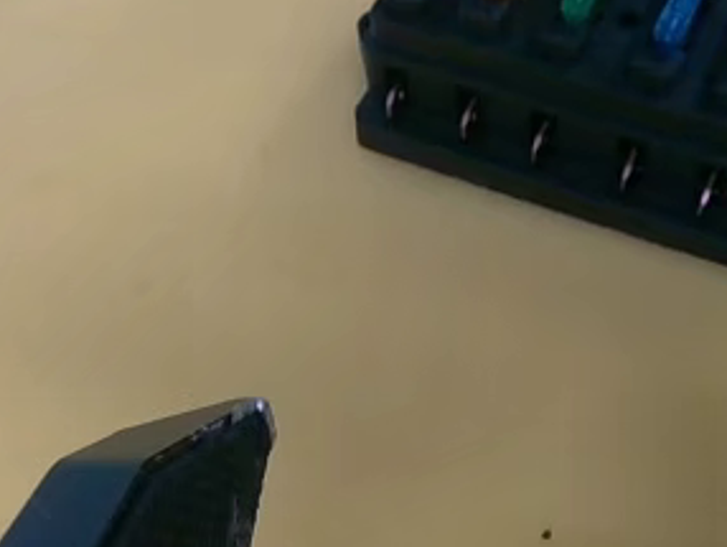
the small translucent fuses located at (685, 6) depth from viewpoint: 167 mm
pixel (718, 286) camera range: 176 mm
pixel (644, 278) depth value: 179 mm
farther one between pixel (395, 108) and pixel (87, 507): pixel (395, 108)
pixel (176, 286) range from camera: 188 mm
